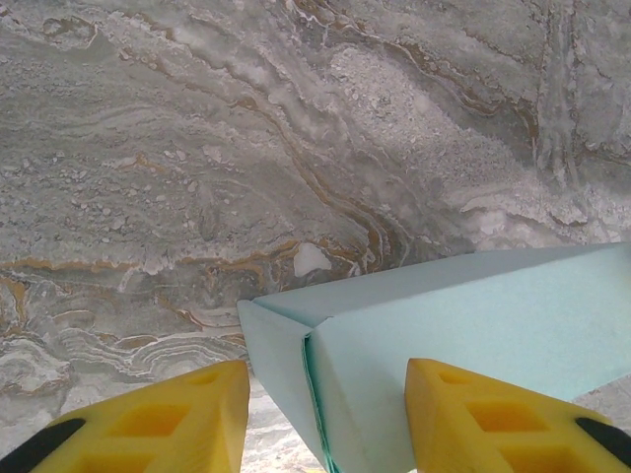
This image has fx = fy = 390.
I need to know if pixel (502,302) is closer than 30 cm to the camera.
yes
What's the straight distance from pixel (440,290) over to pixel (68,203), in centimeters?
The distance is about 16.5 cm.
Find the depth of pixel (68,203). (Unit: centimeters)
Looks like 17.5 cm.
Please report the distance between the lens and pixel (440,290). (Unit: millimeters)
It's 118 mm away.
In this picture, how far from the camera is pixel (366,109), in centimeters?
The camera is 23.4 cm from pixel (366,109).
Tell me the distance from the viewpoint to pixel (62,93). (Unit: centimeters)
17.8 cm or so.
